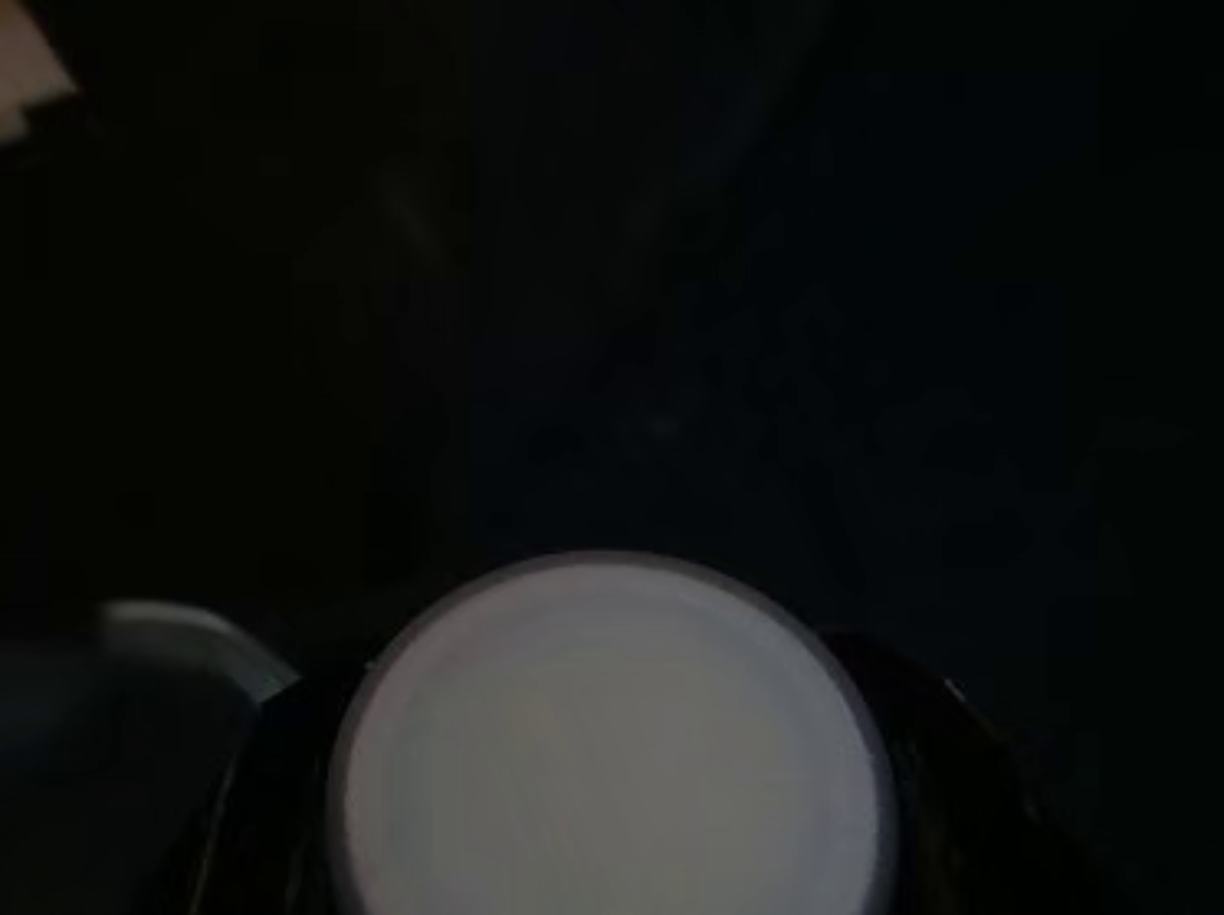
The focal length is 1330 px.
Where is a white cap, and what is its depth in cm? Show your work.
Position in the image: (612, 792)
Edges: (336, 865), (890, 865)
Size in pixels = 890 - 336 = 554 px
Real size ~ 3.0 cm
Distance = focal length * real size / size in pixels = 1330 * 3.0 / 554 = 7.2 cm
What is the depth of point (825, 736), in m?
0.076
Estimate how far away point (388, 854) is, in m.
0.073
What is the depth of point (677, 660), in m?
0.079
